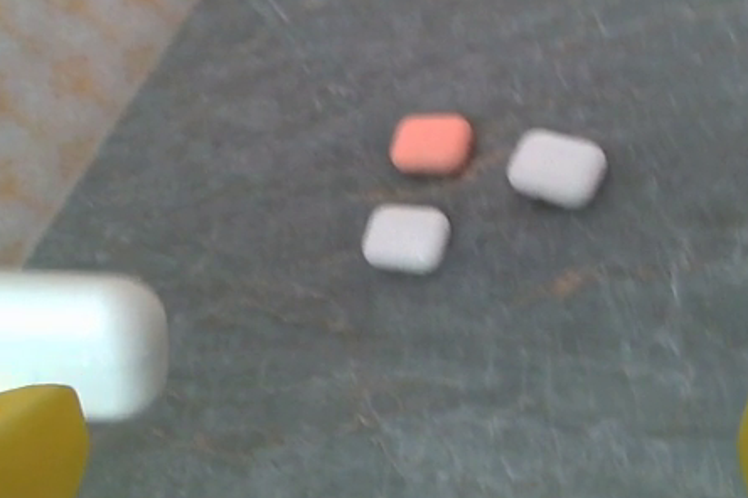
1. What's the lateral misalignment of the pink case at (432,143) relative to the jaws, in inches?
right by 0.6
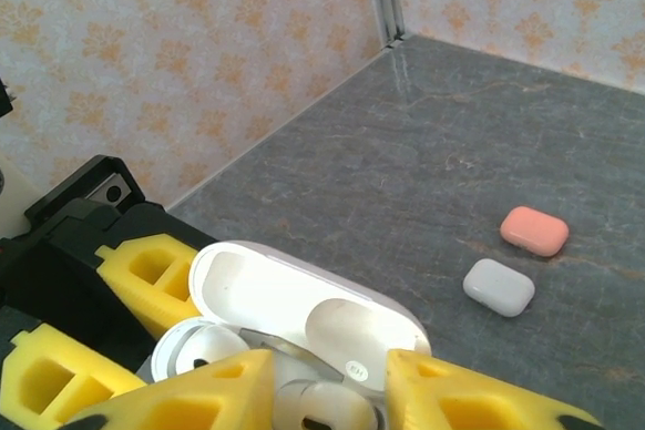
2. What's the lateral misalignment of the closed white case at (499,286) relative to the jaws, in inches?
right by 6.2
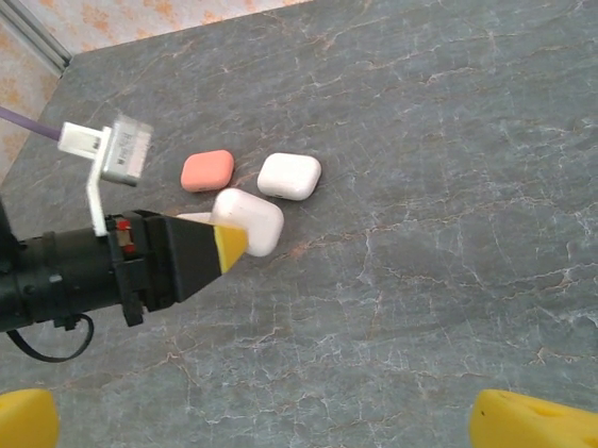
3. What's the lateral misalignment of the white case at (289,176) relative to the jaws, in inches?
right by 1.0
